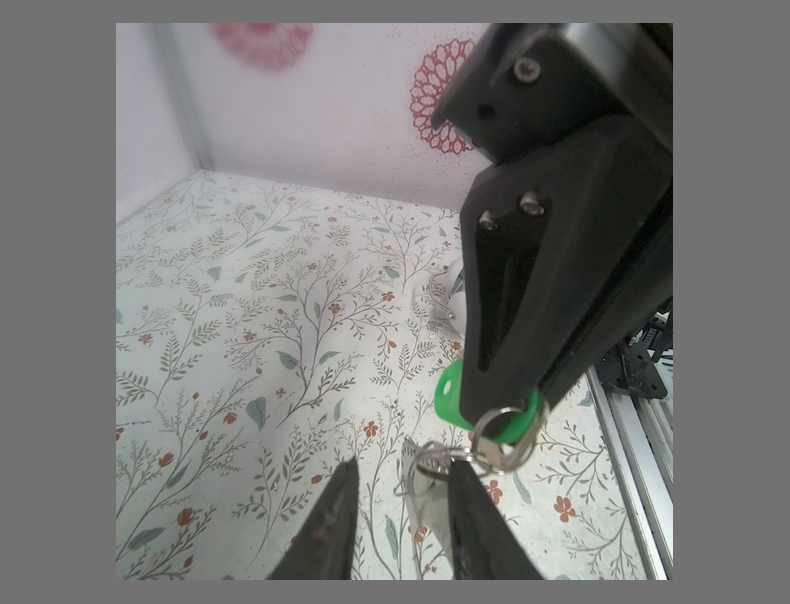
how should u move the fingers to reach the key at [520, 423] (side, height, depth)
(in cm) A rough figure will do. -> right by 3cm, up by 2cm and back by 0cm
